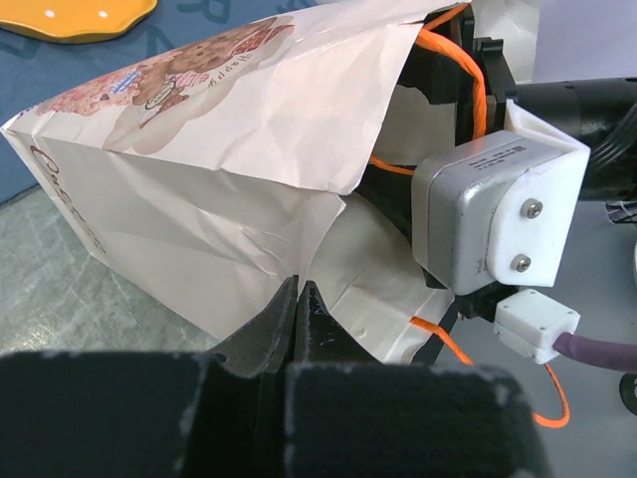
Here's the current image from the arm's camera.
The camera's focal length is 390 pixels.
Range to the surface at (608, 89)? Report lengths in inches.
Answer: 6.3 in
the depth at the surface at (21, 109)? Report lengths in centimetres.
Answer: 32.8 cm
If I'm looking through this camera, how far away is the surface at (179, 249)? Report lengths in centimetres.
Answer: 18.6 cm
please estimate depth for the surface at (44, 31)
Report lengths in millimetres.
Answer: 339 mm
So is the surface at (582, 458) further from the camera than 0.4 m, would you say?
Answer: yep
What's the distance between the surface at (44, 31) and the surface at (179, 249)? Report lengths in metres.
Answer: 0.299 m
